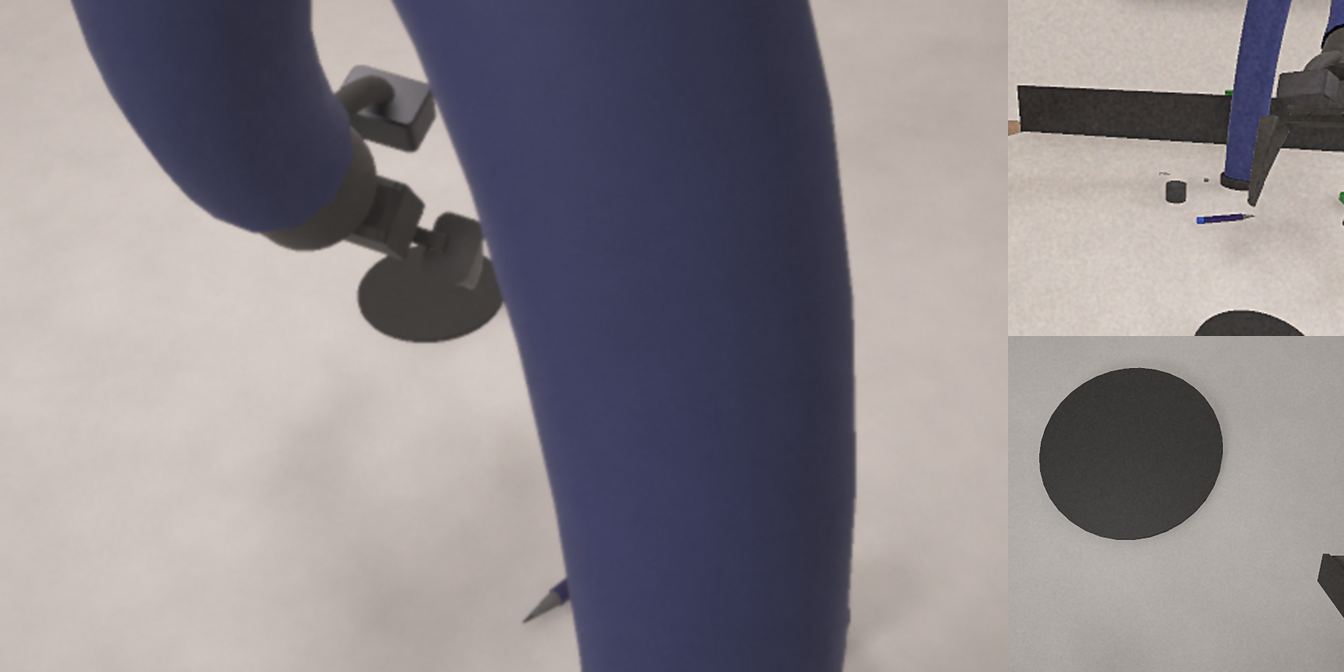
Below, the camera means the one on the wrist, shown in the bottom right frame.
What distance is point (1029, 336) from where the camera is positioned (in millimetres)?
244

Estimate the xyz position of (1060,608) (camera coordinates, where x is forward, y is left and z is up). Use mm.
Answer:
(194, 60, -54)

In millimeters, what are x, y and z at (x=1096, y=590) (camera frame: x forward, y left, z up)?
(196, 41, -45)

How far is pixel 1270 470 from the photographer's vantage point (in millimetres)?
210

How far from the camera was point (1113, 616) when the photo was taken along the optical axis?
19.1 cm

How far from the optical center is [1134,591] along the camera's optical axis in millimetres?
195

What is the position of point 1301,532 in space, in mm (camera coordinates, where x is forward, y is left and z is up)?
(200, -64, -15)

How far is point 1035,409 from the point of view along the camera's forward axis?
0.228m

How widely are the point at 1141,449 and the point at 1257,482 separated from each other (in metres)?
0.066

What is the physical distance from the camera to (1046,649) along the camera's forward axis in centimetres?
18.8

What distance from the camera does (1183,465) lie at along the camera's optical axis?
0.209m

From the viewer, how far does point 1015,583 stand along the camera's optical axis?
198 millimetres

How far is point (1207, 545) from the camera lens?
0.200 metres
